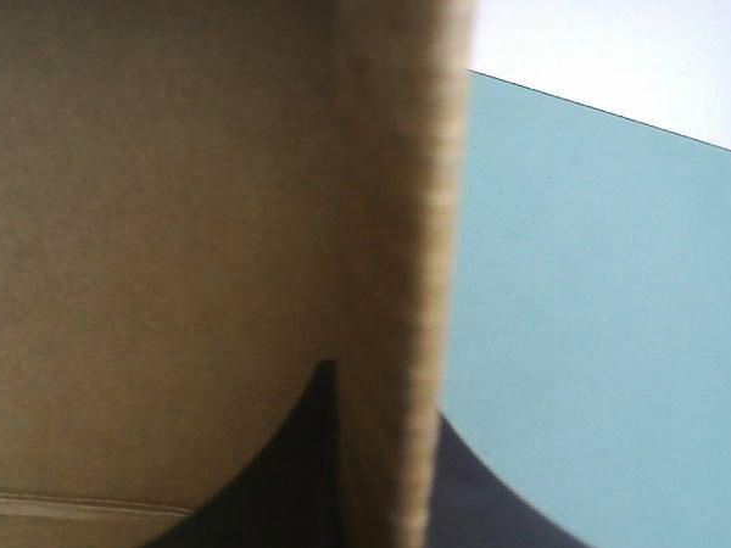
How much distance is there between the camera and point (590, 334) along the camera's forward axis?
1.707 feet

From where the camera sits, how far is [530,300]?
52.8 centimetres

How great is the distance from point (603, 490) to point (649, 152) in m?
0.34

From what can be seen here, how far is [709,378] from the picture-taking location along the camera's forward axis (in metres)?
0.52

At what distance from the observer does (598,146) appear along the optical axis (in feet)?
2.00

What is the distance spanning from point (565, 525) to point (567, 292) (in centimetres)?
18.8

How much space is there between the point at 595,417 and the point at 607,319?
8.8cm

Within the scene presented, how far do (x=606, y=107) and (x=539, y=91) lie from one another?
0.09 metres

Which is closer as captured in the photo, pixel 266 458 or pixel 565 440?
pixel 266 458

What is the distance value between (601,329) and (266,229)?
443mm

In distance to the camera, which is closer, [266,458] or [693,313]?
[266,458]

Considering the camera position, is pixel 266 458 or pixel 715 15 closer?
pixel 266 458

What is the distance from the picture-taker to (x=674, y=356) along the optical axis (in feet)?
1.71

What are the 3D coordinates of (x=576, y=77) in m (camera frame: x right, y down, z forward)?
(0.220, -0.205, 0.625)

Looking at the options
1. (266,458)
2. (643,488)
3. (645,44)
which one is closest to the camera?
(266,458)

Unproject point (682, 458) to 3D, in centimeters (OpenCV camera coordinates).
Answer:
(24.7, 14.3, 48.3)

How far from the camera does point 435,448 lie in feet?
0.29

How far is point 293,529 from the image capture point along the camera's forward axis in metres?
0.07

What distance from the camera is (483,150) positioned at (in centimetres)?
59.4

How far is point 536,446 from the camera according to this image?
0.47 meters

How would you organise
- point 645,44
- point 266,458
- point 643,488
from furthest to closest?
point 645,44, point 643,488, point 266,458

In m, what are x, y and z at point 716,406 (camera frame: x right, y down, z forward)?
(0.286, 0.107, 0.504)

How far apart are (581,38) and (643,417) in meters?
0.37
